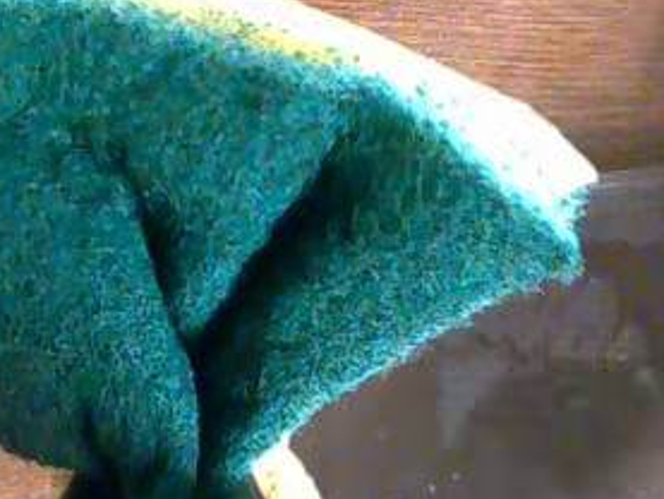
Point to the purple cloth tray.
not in view
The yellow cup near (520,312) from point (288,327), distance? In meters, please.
not visible
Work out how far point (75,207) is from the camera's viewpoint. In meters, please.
around 0.073 meters
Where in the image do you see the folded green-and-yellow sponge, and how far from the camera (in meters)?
(168,214), 0.074 meters
